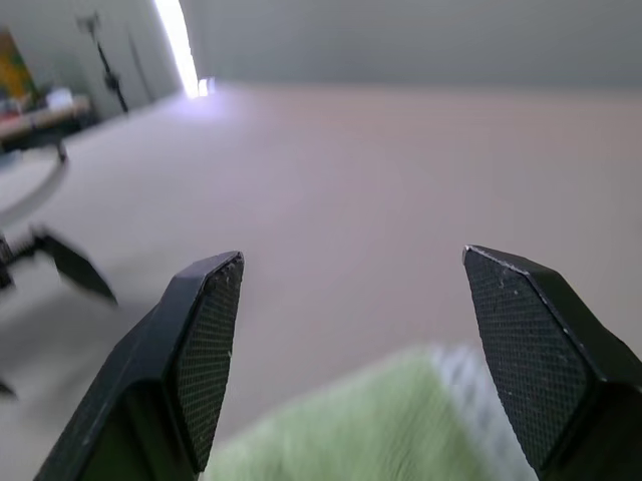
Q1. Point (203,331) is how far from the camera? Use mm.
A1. ~70 mm

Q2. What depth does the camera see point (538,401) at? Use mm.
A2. ~69 mm

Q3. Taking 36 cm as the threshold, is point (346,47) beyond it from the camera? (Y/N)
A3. Y

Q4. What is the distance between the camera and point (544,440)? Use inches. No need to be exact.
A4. ~3 in

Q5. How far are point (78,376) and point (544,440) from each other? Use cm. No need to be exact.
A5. ~30 cm

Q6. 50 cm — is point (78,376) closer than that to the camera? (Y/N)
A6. Y

